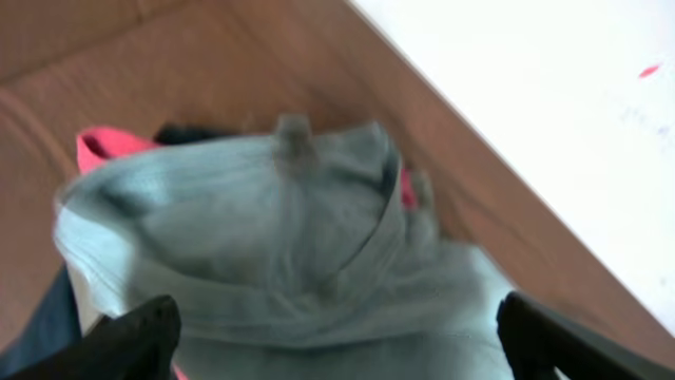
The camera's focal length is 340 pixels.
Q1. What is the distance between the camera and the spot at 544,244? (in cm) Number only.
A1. 41.4

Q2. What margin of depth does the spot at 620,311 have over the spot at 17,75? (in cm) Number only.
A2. 13.5

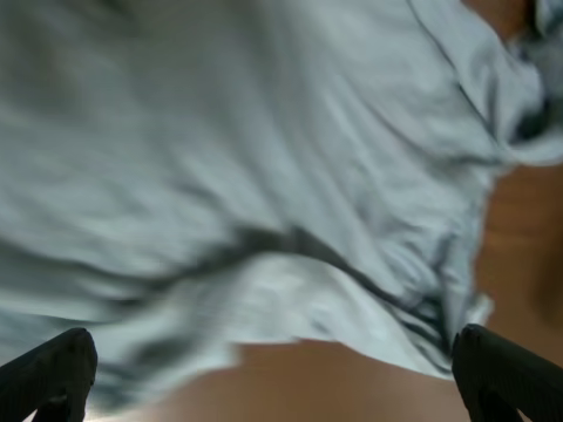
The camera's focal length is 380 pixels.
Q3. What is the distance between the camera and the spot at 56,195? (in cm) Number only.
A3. 17.1

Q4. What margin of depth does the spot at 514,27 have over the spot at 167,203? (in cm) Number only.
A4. 12.0

